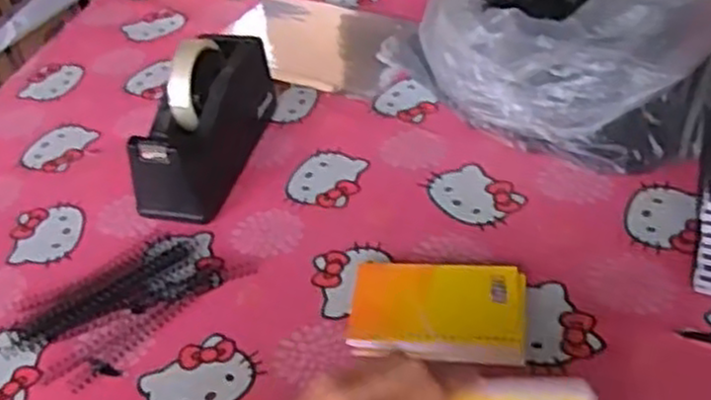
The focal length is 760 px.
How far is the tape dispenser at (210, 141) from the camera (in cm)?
75.3
